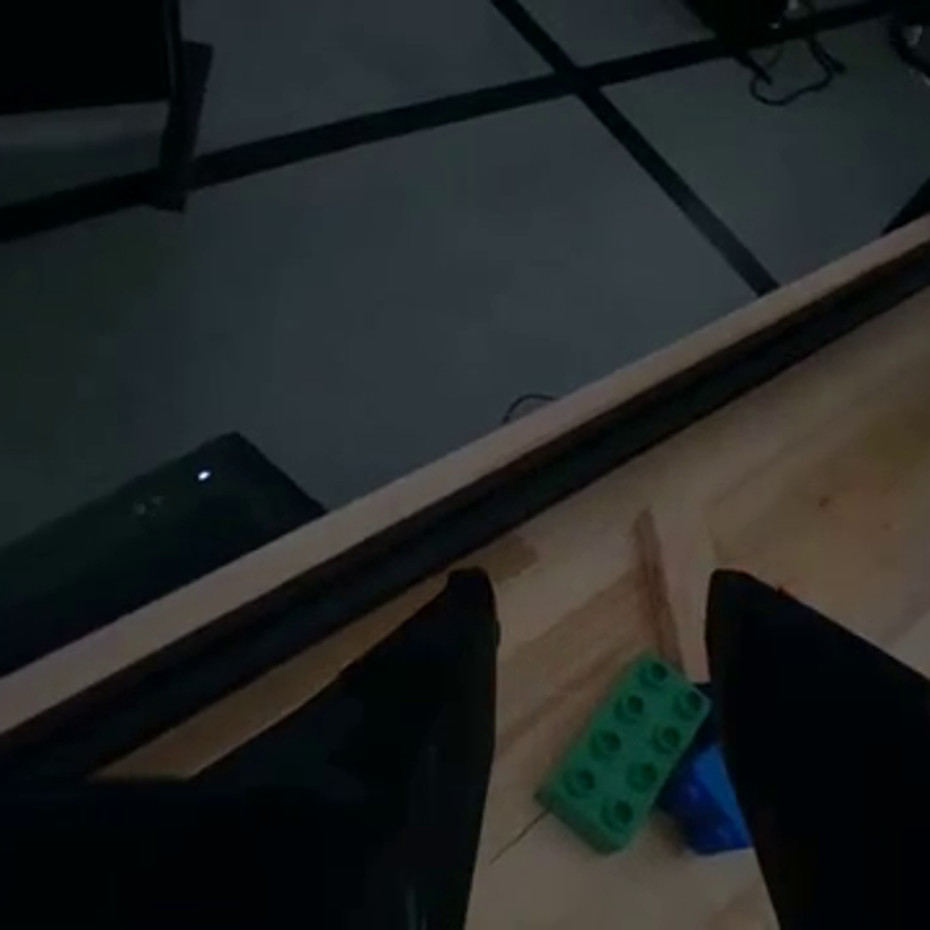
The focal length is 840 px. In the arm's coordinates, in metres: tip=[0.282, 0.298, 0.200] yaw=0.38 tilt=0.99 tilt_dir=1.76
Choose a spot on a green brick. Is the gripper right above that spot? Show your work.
Green brick: at (613, 750)
Where the gripper would land: (402, 876)
Gap right in the picture ≈ 0.066 m
Gap up in the picture ≈ 0.038 m
Picture right, in the arm's axes = (cos(yaw), sin(yaw)) = (cos(0.38), sin(0.38)) = (0.929, 0.371)
Picture up, in the arm's axes = (-sin(yaw), cos(yaw)) = (-0.371, 0.929)
Move = gap right × picture right + gap up × picture up = 0.066 × (0.929, 0.371) + 0.038 × (-0.371, 0.929) = (0.047, 0.060) m
Goal = tip + move = (0.282, 0.298) + (0.047, 0.060) = (0.329, 0.358) m
Length of the move = √(0.047² + 0.060²) = 0.076 m
Lined up (within 0.02 m)? 0.076 ≥ 0.02, so no
